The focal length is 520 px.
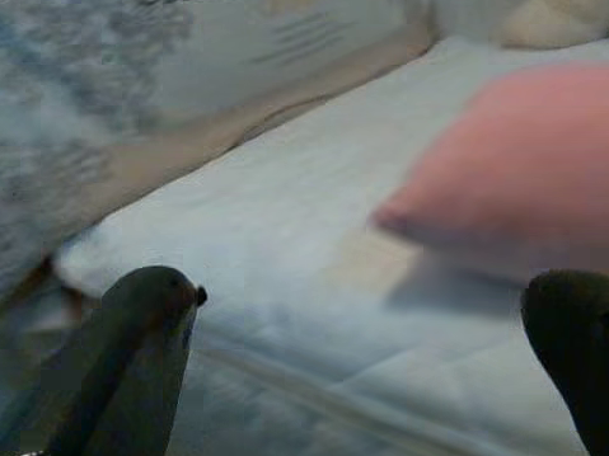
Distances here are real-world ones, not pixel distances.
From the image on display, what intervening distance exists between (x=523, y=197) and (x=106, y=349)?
297 mm

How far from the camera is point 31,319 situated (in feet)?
2.11

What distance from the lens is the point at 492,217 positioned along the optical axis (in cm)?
32.8

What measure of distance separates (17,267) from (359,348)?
0.44 metres

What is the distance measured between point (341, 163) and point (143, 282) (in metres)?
0.65

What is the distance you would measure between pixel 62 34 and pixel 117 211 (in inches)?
9.85

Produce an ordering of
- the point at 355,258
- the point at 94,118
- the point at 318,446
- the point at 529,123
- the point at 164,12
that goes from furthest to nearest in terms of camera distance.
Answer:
the point at 164,12 → the point at 94,118 → the point at 355,258 → the point at 318,446 → the point at 529,123

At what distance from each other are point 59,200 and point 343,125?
1.510 feet

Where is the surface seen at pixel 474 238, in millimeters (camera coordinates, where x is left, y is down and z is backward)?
(-112, 7, -337)

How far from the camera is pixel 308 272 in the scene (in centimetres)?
48.8

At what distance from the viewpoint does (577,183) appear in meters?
0.30

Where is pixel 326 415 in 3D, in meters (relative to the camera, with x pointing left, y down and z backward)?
(-0.017, 0.150, -0.408)

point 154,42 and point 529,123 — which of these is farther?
point 154,42

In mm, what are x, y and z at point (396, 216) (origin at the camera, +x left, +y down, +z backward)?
(-65, -8, -366)

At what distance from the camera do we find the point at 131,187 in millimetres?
744

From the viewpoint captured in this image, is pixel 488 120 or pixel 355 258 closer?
pixel 488 120

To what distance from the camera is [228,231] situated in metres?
0.60

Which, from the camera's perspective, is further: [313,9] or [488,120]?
[313,9]

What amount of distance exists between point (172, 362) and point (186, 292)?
14 millimetres

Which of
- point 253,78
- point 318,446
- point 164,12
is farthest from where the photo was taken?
point 253,78

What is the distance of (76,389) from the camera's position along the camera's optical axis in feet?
0.21

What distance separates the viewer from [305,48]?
1.09 metres

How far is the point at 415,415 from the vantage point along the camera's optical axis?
357 mm
